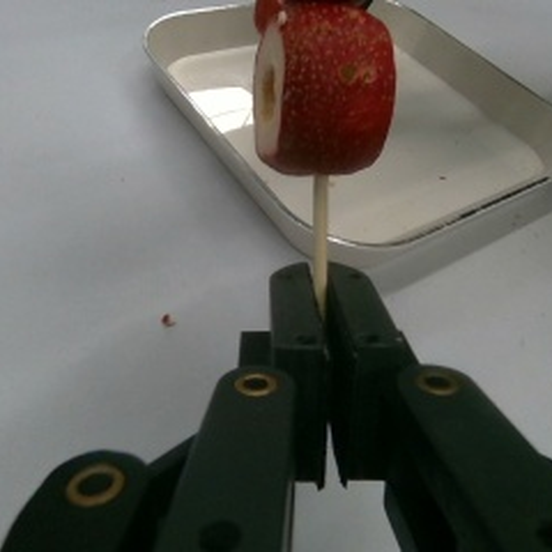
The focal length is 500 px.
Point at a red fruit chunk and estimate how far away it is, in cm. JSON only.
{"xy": [325, 56], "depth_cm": 7.7}
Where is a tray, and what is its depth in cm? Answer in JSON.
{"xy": [484, 143], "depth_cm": 22.2}
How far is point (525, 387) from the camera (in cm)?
14.8
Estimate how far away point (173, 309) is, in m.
0.147
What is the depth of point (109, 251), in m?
0.156
